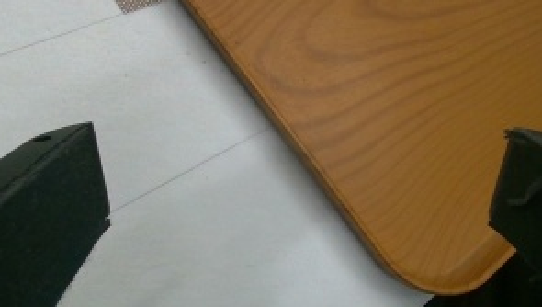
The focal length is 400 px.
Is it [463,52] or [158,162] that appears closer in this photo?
[158,162]

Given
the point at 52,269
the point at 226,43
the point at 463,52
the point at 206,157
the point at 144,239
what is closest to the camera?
the point at 52,269

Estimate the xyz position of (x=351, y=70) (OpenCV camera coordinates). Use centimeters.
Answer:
(4.3, -4.4, 21.7)

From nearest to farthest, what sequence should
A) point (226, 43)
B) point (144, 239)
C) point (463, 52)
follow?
point (144, 239) < point (226, 43) < point (463, 52)

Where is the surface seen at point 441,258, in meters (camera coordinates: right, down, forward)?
(0.078, 0.048, 0.179)

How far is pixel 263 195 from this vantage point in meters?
0.18

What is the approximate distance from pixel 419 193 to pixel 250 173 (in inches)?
3.25

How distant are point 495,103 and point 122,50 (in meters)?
0.20

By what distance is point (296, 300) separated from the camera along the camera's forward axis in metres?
0.16

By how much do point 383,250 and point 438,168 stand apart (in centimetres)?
5.9

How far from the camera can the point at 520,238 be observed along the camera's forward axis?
0.08 meters

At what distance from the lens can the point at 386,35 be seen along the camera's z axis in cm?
23.3

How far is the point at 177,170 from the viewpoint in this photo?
0.17 meters

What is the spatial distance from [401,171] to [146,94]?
128 mm

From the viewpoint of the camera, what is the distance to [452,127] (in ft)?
0.70

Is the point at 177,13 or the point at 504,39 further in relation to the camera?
the point at 504,39

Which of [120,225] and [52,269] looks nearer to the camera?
[52,269]

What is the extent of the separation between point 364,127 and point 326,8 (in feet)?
0.26

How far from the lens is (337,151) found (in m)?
0.19

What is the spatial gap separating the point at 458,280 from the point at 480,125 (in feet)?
0.30

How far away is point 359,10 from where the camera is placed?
0.24 metres

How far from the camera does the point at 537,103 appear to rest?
235 millimetres

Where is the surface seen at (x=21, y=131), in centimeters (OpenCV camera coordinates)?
(-10.5, -0.9, 16.8)
